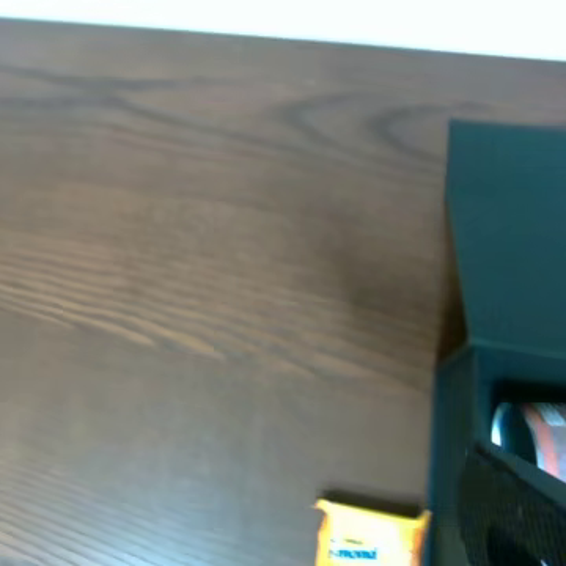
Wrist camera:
fingers to the yellow packet forward along the approach axis: 0.16 m.
gripper centering move for the yellow packet: 0.10 m right, then 0.23 m down.
